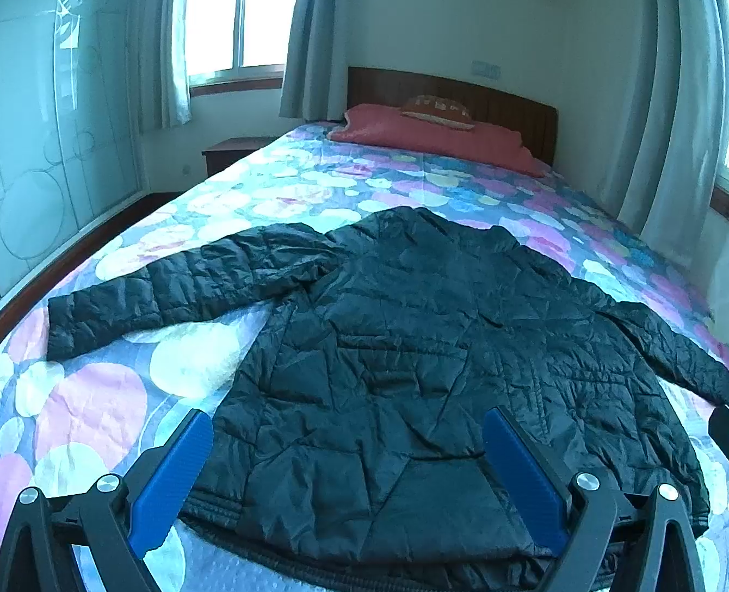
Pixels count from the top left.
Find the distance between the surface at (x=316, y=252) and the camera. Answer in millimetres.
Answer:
454 millimetres.
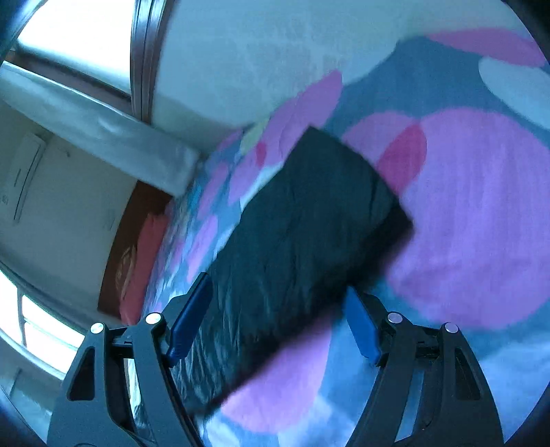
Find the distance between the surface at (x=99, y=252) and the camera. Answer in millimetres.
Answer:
1380 millimetres.
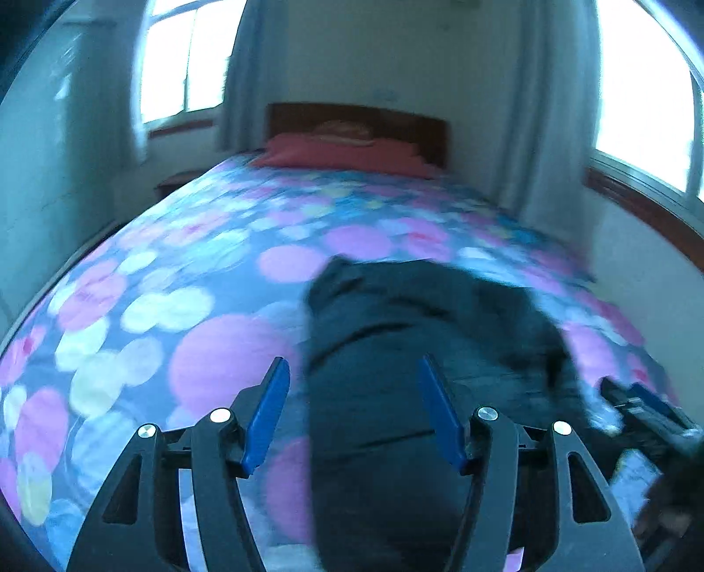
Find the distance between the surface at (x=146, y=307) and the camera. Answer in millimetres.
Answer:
335 millimetres.
